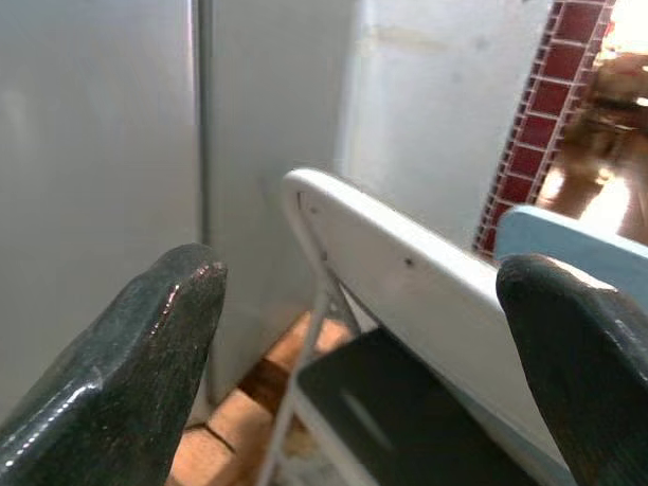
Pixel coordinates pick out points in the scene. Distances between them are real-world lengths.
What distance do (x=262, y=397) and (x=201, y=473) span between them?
0.180 metres

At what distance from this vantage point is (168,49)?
44.3 centimetres

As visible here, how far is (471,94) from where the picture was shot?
26.54 inches

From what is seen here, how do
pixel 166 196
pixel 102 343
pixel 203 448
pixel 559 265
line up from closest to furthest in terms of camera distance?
pixel 102 343 → pixel 559 265 → pixel 166 196 → pixel 203 448

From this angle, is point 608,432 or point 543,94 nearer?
point 608,432

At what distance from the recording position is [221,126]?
547 mm

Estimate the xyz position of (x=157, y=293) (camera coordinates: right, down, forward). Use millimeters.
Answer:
(-28, 8, 71)

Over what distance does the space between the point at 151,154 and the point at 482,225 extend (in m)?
0.540

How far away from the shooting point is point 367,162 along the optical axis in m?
0.833

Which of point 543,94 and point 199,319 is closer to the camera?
point 199,319

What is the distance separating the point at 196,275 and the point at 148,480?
0.113ft

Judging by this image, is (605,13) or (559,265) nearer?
(559,265)

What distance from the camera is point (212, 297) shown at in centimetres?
8.8

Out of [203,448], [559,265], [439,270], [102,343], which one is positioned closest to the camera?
[102,343]

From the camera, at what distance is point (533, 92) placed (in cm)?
60.9

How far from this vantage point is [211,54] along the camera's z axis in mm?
488

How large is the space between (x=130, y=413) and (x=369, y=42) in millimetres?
787

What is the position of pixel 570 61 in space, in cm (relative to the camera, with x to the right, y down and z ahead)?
(33.4, -24.5, 56.8)

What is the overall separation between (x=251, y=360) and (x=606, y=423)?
0.829 m

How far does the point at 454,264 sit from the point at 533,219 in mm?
344

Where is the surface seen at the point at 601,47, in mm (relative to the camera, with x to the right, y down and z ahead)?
(368, -259, 554)

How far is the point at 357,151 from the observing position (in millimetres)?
836

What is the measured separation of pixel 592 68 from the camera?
0.563m
